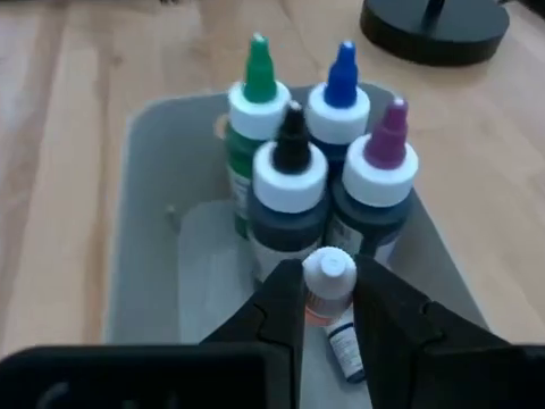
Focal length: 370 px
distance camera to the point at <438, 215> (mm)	244
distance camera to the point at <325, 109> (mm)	155
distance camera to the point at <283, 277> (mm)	88
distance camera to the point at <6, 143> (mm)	287
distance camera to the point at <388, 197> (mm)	138
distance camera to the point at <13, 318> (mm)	203
